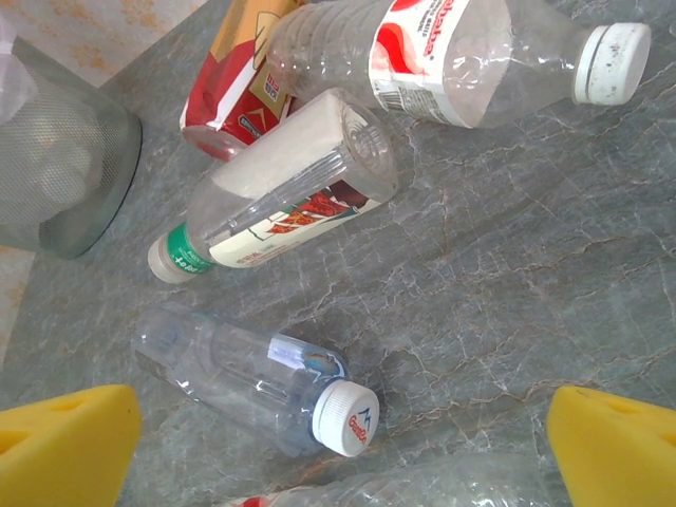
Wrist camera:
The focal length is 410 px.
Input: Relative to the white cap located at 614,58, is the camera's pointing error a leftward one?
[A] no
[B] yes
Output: B
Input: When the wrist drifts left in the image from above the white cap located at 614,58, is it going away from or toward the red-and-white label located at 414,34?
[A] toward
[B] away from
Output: A
